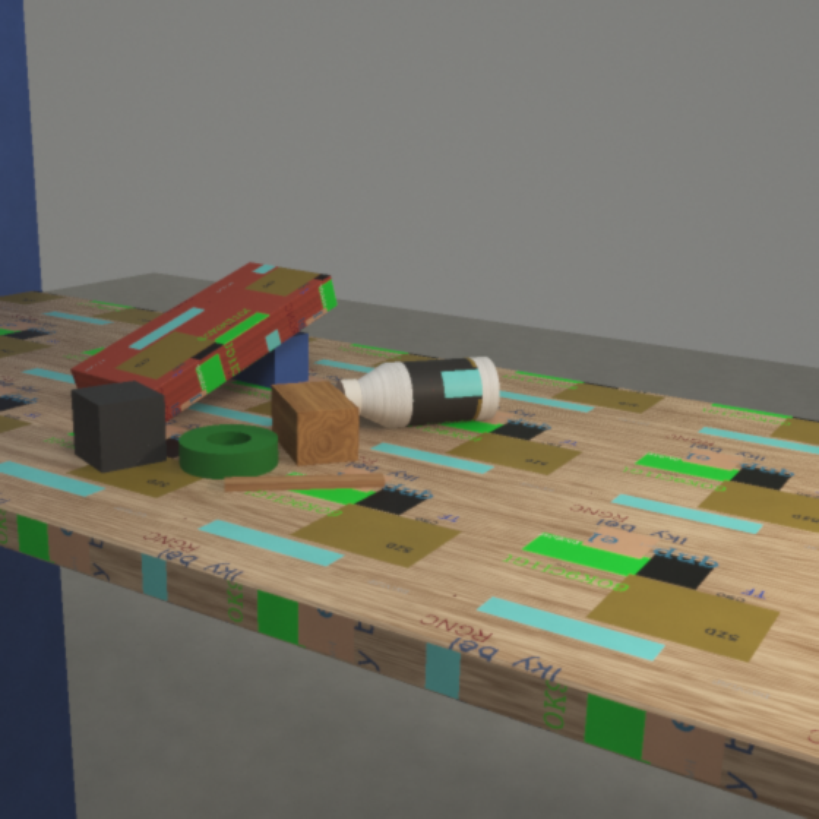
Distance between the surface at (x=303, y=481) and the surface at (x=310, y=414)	2.4 in
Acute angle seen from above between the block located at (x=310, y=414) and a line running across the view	70 deg
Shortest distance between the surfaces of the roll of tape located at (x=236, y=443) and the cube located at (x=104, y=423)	0.4 in
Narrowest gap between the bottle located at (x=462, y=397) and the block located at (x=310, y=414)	0.3 in
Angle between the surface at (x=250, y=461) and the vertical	0 deg
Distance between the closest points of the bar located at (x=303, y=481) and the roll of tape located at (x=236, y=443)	0.4 in
